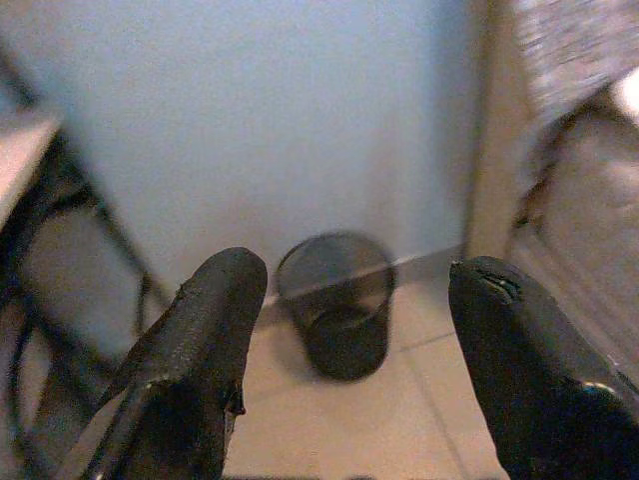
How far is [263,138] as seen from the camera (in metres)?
0.695

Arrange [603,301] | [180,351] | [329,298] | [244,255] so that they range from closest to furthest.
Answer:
1. [180,351]
2. [244,255]
3. [603,301]
4. [329,298]

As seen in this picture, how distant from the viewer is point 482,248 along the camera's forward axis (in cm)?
95.8

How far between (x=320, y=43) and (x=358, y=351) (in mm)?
578

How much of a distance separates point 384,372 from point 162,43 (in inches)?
28.97

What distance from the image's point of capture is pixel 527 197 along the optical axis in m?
0.808

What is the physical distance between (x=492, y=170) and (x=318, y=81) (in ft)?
1.265

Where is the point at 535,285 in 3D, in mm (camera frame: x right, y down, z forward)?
(40, 9, 77)

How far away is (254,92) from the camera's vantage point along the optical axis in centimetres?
64.0

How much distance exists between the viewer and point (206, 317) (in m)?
0.069

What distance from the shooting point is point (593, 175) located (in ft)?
2.038

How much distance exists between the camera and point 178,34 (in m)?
0.558

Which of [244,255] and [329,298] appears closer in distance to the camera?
[244,255]

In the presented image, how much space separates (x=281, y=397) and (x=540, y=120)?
719 millimetres

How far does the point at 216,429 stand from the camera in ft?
0.221

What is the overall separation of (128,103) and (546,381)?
2.164 ft

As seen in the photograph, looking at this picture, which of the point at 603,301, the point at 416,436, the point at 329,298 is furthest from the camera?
the point at 329,298

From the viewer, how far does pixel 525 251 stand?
2.875 feet

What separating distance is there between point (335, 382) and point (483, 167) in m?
0.546

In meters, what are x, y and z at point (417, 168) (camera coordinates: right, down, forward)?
(0.188, -0.143, 0.829)

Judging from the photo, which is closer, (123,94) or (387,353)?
(123,94)

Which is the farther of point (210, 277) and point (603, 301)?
point (603, 301)

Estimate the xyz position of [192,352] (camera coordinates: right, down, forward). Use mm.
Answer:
(-20, 17, 63)
